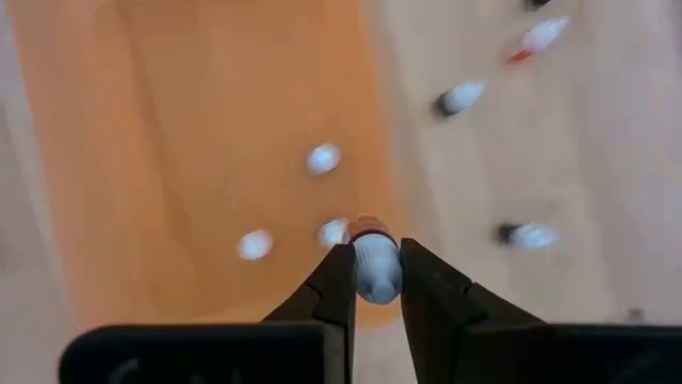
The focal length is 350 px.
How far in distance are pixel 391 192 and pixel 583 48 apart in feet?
0.712

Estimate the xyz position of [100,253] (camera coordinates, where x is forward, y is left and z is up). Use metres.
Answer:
(0.227, 0.162, -0.039)

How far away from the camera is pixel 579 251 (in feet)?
0.980

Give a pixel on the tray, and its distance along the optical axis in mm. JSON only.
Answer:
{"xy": [234, 128], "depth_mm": 244}

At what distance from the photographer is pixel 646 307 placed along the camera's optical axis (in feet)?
1.027

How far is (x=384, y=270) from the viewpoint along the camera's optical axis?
90mm

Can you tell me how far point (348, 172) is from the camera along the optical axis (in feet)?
0.851

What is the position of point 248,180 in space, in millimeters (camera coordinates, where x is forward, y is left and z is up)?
(246, 67, 10)

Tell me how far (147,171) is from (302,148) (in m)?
0.107

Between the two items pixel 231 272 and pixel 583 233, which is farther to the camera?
pixel 583 233

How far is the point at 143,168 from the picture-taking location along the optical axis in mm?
232

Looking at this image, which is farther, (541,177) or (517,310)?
(541,177)

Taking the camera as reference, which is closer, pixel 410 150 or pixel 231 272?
pixel 231 272

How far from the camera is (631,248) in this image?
0.309 meters

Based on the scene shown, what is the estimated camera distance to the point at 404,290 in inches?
3.54

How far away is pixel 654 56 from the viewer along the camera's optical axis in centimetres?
31.3

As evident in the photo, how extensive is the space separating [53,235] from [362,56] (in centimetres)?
24.6

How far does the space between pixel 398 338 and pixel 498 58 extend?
0.792 ft
